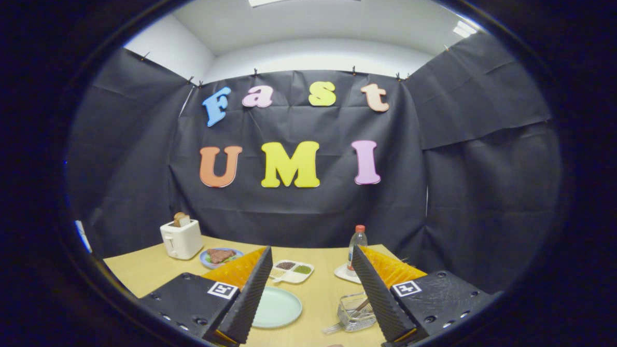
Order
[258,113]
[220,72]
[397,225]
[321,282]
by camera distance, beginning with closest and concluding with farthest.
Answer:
[321,282], [397,225], [258,113], [220,72]

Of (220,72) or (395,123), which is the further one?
(220,72)

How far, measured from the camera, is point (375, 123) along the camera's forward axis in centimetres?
101.8

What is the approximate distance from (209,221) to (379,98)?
155.3 centimetres

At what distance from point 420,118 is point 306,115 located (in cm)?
81.7

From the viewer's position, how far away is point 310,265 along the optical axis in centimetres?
55.9

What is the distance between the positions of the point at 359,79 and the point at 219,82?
3.926 ft

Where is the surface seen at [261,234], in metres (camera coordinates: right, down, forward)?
(-0.288, 0.423, 0.923)

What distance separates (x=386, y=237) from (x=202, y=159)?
1365mm

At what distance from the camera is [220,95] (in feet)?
3.530

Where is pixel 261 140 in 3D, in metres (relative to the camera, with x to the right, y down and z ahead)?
(-0.297, -0.240, 1.011)

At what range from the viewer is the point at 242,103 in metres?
1.053

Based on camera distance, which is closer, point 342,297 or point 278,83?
point 342,297

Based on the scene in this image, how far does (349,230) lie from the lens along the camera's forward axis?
93.1 centimetres

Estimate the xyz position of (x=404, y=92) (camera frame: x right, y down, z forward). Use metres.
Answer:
(0.753, -0.749, 1.018)

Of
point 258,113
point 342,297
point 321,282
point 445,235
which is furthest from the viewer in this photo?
point 258,113

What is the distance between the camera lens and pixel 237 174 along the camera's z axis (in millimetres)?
979

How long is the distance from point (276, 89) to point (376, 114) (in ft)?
2.470

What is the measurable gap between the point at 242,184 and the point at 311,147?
496mm

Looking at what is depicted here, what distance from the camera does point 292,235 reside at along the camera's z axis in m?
0.924

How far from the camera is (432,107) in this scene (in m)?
0.800

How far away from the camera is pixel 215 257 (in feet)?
1.688

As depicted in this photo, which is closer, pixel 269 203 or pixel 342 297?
pixel 342 297
